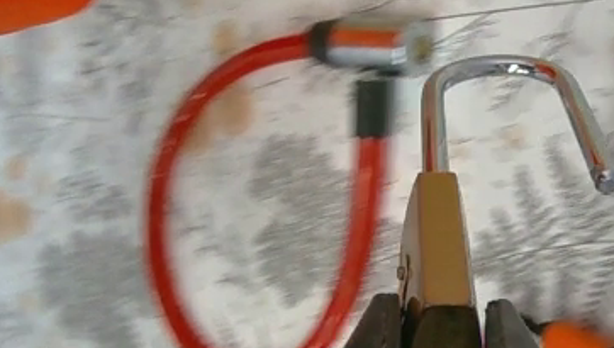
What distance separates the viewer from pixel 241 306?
42.2 centimetres

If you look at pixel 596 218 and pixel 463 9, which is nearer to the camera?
pixel 596 218

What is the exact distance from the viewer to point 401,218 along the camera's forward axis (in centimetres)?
33.5

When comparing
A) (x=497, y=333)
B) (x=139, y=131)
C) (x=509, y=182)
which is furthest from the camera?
(x=139, y=131)

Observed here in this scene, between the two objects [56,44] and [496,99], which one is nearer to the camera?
[496,99]

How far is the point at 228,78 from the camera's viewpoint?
1.348 ft

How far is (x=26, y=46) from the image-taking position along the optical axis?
597 mm

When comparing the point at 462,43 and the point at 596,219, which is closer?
the point at 596,219

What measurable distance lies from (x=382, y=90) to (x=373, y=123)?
0.048 feet

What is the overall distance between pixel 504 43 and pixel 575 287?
0.10 metres

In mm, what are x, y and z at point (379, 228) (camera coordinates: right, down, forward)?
(34, 25, 342)

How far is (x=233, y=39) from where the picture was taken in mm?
419

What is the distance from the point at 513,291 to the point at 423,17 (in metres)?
0.12

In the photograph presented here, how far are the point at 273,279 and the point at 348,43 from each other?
141 mm

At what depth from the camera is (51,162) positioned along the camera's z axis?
1.893ft

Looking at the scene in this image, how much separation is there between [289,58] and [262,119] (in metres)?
0.04

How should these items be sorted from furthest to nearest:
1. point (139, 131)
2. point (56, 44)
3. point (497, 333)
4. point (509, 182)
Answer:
1. point (56, 44)
2. point (139, 131)
3. point (509, 182)
4. point (497, 333)

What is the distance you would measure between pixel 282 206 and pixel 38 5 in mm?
145

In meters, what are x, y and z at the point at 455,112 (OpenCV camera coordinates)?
(0.064, -0.026, 0.310)

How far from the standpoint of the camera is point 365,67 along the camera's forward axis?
324 mm

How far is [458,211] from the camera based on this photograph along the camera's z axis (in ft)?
0.47

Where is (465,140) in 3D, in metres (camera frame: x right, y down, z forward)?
(0.067, -0.014, 0.306)

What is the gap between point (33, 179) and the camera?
1.968 ft
